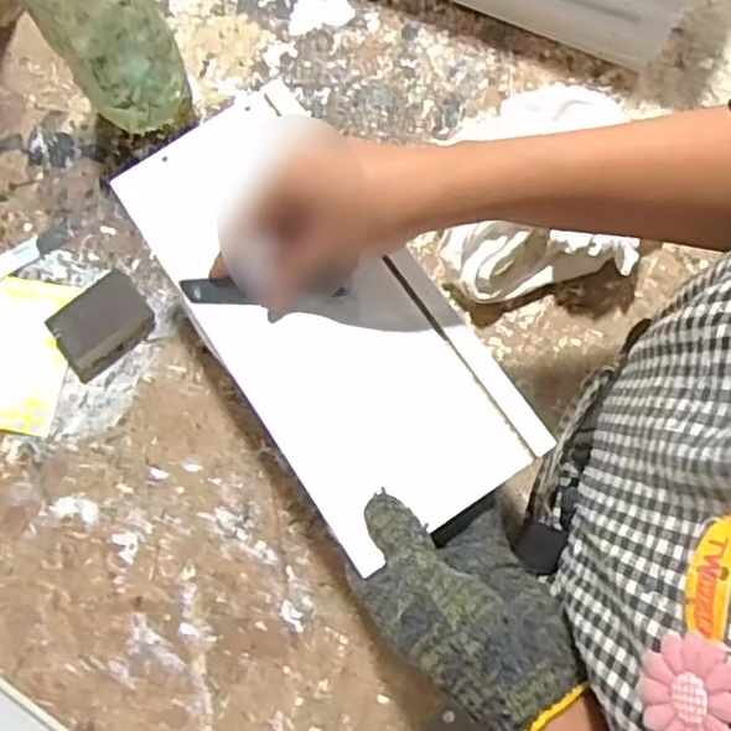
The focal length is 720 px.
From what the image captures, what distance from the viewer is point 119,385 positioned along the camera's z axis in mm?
544

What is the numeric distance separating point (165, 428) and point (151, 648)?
0.503 ft

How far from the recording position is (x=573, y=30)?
0.564 metres

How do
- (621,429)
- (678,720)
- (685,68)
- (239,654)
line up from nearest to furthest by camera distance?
(678,720) < (621,429) < (239,654) < (685,68)

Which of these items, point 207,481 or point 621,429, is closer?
point 621,429

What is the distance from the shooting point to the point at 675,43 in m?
0.565

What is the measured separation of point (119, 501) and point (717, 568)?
16.32 inches

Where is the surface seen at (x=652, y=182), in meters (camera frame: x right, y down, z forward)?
(0.139, -0.088, 0.350)

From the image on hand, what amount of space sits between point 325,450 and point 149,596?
0.643 ft

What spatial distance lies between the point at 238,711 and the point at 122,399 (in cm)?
23.5

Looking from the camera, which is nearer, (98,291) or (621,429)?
(621,429)

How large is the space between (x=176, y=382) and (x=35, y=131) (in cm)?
24.2

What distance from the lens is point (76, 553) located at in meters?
0.516

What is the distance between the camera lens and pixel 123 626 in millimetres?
502

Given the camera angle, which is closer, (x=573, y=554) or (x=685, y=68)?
(x=573, y=554)

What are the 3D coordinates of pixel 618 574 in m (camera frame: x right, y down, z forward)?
(0.101, 0.083, 0.288)

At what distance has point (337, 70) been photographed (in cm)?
59.1

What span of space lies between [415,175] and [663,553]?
0.675 feet

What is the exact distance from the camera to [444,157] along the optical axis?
36.0 cm

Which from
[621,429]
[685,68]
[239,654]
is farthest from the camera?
[685,68]

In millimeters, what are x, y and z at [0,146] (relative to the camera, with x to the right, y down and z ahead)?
(-295, -177, 586)

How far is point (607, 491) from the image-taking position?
329mm

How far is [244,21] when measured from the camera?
604 mm
